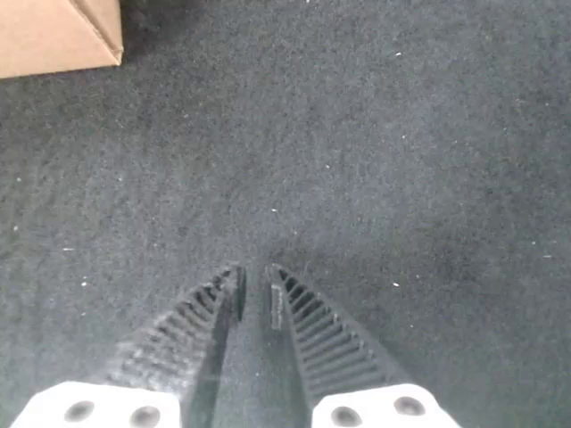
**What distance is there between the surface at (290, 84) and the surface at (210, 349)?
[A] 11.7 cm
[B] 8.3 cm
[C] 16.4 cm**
A

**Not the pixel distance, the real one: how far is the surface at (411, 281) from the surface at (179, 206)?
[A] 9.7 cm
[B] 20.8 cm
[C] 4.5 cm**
A

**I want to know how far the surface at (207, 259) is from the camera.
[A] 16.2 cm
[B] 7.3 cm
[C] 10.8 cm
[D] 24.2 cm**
A

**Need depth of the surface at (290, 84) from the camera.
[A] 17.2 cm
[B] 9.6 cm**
A

